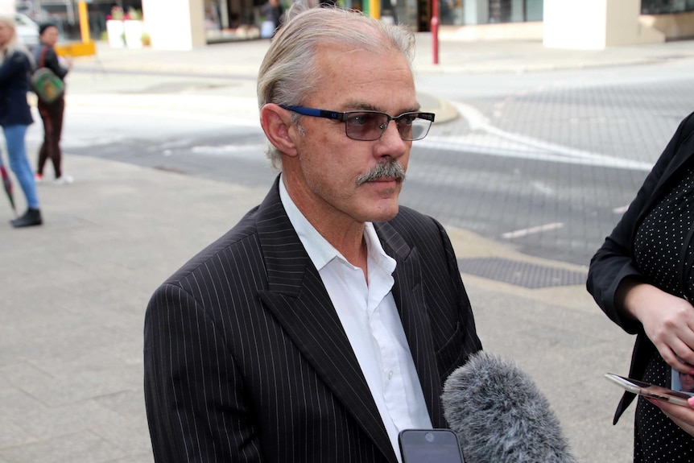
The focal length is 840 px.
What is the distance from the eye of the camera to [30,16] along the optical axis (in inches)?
1713

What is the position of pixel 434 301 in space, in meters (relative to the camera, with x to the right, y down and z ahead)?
(0.23, 0.19, 2.24)

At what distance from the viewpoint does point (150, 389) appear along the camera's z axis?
1.82 metres

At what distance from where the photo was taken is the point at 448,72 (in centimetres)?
2375

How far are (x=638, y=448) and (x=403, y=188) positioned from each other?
7631 millimetres

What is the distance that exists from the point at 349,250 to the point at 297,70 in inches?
18.4

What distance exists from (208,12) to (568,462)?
146 feet

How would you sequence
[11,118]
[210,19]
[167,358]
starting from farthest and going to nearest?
[210,19]
[11,118]
[167,358]

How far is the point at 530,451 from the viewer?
1526 millimetres

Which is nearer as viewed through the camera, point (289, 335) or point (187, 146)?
point (289, 335)

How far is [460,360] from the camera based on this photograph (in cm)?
223

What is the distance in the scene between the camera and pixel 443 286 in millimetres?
2299

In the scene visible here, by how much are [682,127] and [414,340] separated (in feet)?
3.25

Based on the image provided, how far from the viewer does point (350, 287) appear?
207 cm

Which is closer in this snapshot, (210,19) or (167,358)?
(167,358)

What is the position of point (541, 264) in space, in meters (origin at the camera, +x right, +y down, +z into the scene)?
(1.69, 0.29, 7.32)

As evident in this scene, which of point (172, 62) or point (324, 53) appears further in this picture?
point (172, 62)

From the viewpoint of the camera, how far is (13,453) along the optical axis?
13.5ft

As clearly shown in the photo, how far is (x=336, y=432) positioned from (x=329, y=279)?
389 millimetres

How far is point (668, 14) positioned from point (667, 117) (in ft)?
58.7

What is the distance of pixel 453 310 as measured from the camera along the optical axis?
2.30 m

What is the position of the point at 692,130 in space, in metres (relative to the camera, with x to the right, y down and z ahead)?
(0.94, -0.27, 2.29)

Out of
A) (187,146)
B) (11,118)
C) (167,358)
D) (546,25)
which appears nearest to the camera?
(167,358)
